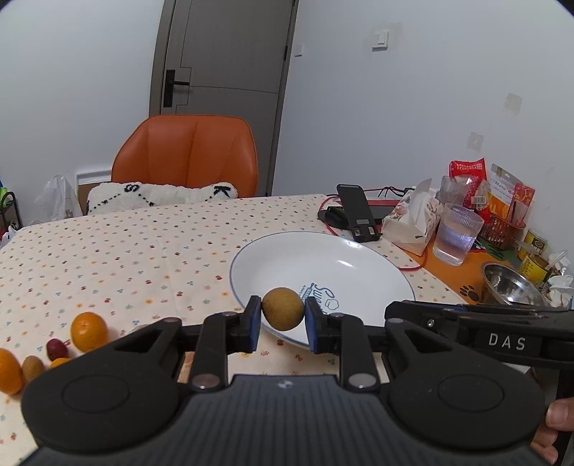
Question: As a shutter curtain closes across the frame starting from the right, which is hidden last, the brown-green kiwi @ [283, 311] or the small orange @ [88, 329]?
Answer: the small orange

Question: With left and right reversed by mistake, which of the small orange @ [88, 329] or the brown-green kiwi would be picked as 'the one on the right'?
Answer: the small orange

